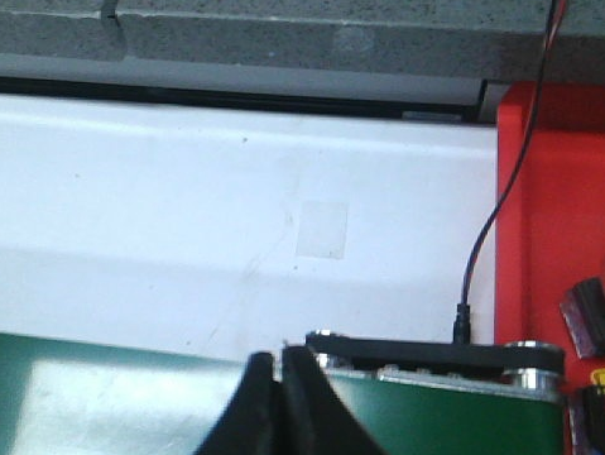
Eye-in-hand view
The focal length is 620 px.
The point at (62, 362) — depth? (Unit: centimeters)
29.0
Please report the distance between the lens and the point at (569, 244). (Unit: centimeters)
36.8
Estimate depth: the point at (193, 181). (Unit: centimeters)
41.7
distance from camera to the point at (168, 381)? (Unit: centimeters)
28.2
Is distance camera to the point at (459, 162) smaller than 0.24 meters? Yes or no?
No.
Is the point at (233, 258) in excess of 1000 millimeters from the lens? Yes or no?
No.
